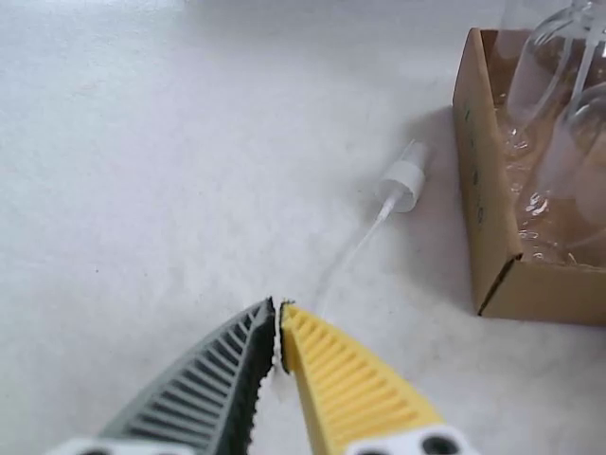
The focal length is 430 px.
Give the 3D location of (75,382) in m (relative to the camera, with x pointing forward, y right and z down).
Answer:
(0.194, -0.104, 0.069)

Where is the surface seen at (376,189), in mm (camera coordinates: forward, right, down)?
(239, 40, -22)

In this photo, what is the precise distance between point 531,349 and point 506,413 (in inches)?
1.21

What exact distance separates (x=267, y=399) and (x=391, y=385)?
0.336ft

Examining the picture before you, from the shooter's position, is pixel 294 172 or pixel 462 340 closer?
pixel 462 340

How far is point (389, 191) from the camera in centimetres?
23.7

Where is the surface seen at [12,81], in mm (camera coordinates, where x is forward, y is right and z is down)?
(338, -231, -117)

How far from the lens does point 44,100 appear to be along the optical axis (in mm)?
319

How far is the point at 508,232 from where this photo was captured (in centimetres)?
15.9

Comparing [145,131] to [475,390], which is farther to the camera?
[145,131]

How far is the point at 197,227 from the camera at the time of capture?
0.781 ft

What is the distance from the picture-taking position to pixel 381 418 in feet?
0.29

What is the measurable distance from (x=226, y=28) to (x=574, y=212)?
28.9 cm

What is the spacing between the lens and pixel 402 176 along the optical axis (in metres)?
0.24

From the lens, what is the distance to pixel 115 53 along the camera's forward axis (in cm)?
34.5

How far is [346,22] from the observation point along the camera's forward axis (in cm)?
34.7

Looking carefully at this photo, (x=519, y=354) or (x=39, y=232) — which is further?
(x=39, y=232)

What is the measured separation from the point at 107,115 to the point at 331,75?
161 millimetres

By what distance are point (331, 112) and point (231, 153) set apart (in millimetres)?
72

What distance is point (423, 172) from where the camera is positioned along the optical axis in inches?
9.49

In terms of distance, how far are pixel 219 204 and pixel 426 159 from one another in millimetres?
122
